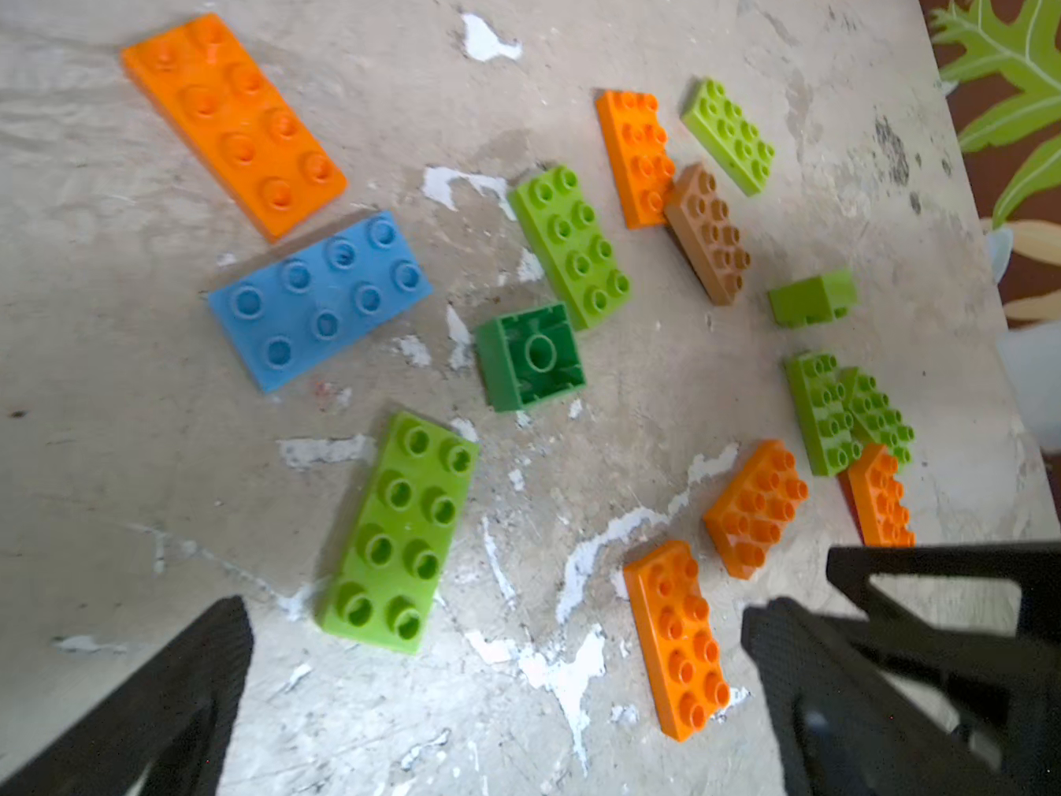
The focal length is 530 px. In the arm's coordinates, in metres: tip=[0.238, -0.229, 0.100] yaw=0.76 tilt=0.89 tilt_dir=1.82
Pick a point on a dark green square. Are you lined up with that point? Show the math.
Dark green square: at (530, 357)
Where the gripper would land if it went straight down: (378, 575)
Offset right in the image ≈ 0.052 m
Offset up in the image ≈ 0.068 m
Image right, in the arm's axes = (cos(yaw), sin(yaw)) = (cos(0.76), sin(0.76)) = (0.725, 0.689)
Image up, in the arm's axes = (-sin(yaw), cos(yaw)) = (-0.689, 0.725)
Move = offset right × image right + offset up × image up = 0.052 × (0.725, 0.689) + 0.068 × (-0.689, 0.725) = (-0.009, 0.085) m
Goal = tip + move = (0.238, -0.229) + (-0.009, 0.085) = (0.229, -0.144) m
Length of the move = √((-0.009)² + 0.085²) = 0.085 m
Lined up (within 0.02 m)? 0.085 ≥ 0.02, so no
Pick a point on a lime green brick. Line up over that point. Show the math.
Lime green brick: at (398, 533)
Where the gripper would land if it went straight down: (378, 575)
Offset right in the image ≈ 0.006 m
Offset up in the image ≈ 0.011 m
Image right, in the arm's axes = (cos(yaw), sin(yaw)) = (cos(0.76), sin(0.76)) = (0.725, 0.689)
Image up, in the arm's axes = (-sin(yaw), cos(yaw)) = (-0.689, 0.725)
Move = offset right × image right + offset up × image up = 0.006 × (0.725, 0.689) + 0.011 × (-0.689, 0.725) = (-0.003, 0.012) m
Goal = tip + move = (0.238, -0.229) + (-0.003, 0.012) = (0.235, -0.217) m
Length of the move = √((-0.003)² + 0.012²) = 0.012 m
Lined up before the move (within 0.02 m)? 0.012 < 0.02, so yes
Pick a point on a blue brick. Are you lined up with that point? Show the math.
Blue brick: at (322, 300)
Where the gripper would land if it went straight down: (378, 575)
Offset right in the image ≈ -0.024 m
Offset up in the image ≈ 0.076 m
Image right, in the arm's axes = (cos(yaw), sin(yaw)) = (cos(0.76), sin(0.76)) = (0.725, 0.689)
Image up, in the arm's axes = (-sin(yaw), cos(yaw)) = (-0.689, 0.725)
Move = offset right × image right + offset up × image up = -0.024 × (0.725, 0.689) + 0.076 × (-0.689, 0.725) = (-0.070, 0.039) m
Goal = tip + move = (0.238, -0.229) + (-0.070, 0.039) = (0.168, -0.190) m
Length of the move = √((-0.070)² + 0.039²) = 0.080 m
Lined up (within 0.02 m)? 0.080 ≥ 0.02, so no
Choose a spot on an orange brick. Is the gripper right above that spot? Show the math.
Orange brick: at (677, 640)
Where the gripper would land if it went straight down: (378, 575)
Offset right in the image ≈ 0.125 m
Offset up in the image ≈ -0.032 m
Image right, in the arm's axes = (cos(yaw), sin(yaw)) = (cos(0.76), sin(0.76)) = (0.725, 0.689)
Image up, in the arm's axes = (-sin(yaw), cos(yaw)) = (-0.689, 0.725)
Move = offset right × image right + offset up × image up = 0.125 × (0.725, 0.689) + (-0.032) × (-0.689, 0.725) = (0.113, 0.063) m
Goal = tip + move = (0.238, -0.229) + (0.113, 0.063) = (0.351, -0.166) m
Length of the move = √(0.113² + 0.063²) = 0.129 m
Lined up (within 0.02 m)? 0.129 ≥ 0.02, so no
